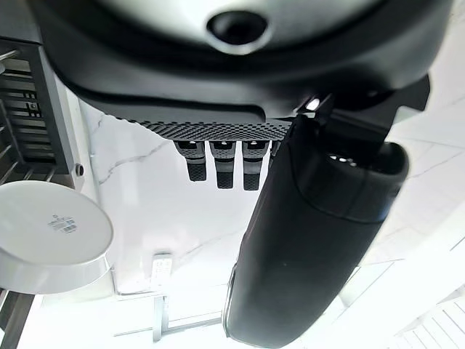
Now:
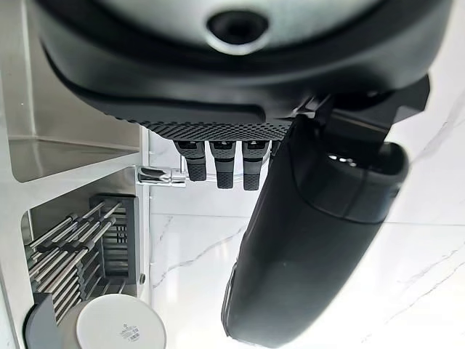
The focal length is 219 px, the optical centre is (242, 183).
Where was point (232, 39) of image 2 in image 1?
on the gripper
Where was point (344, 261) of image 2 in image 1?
on the gripper
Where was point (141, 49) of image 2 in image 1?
on the gripper
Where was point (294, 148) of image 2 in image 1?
on the gripper
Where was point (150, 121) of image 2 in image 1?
on the gripper
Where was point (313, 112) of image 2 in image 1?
on the gripper
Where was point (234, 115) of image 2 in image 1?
on the gripper
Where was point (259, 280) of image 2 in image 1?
on the gripper
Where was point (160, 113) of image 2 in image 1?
on the gripper
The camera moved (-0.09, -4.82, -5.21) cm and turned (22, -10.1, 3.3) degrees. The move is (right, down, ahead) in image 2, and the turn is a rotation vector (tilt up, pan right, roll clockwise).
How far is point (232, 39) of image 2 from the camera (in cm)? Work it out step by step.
Same point in image 1: it moves with the camera, so can't triangulate
Depth ≈ 5.1 cm
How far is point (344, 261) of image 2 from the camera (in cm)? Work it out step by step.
Same point in image 1: it moves with the camera, so can't triangulate
Depth ≈ 6.9 cm
